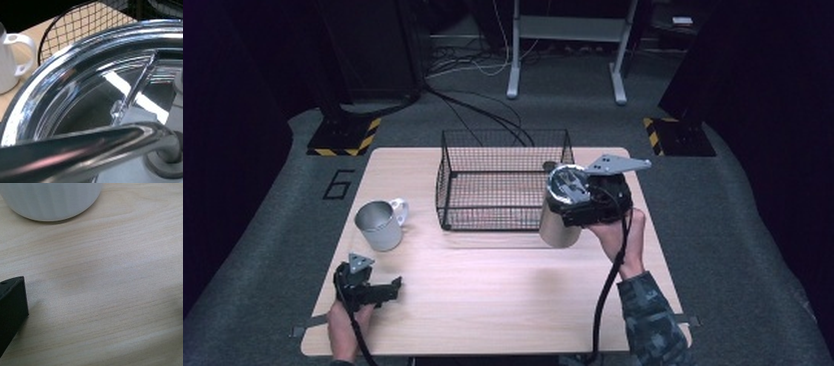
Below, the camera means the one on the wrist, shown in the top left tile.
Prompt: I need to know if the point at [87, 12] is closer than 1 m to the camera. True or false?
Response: true

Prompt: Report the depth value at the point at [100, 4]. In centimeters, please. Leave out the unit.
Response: 72.6

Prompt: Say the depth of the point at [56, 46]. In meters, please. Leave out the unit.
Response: 0.600

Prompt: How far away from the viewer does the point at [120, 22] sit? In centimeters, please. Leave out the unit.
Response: 65.3

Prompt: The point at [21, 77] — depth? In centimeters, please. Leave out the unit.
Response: 53.8

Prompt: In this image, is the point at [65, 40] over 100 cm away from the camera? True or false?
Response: false

